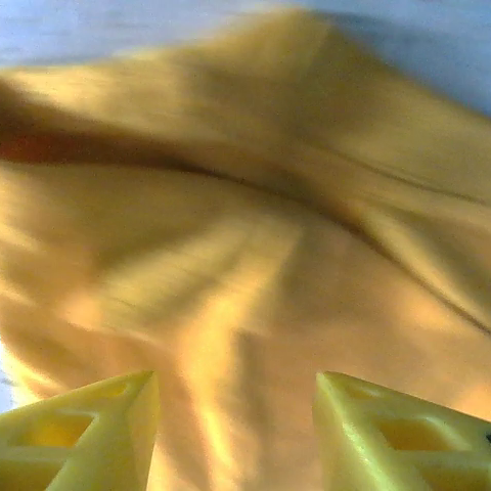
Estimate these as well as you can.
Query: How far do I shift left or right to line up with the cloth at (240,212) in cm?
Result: 0.1 cm to the right
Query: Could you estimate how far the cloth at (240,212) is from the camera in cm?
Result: 9.8 cm
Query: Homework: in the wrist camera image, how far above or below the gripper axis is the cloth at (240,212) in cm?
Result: 3.5 cm up
